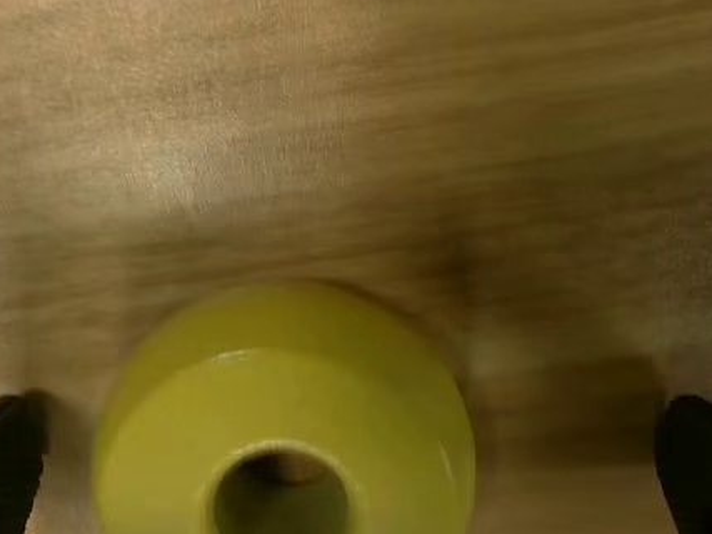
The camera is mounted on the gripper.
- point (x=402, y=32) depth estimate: 8cm
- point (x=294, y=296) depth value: 8cm
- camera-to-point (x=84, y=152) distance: 8cm
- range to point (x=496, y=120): 8cm
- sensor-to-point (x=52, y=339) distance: 9cm
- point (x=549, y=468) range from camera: 10cm
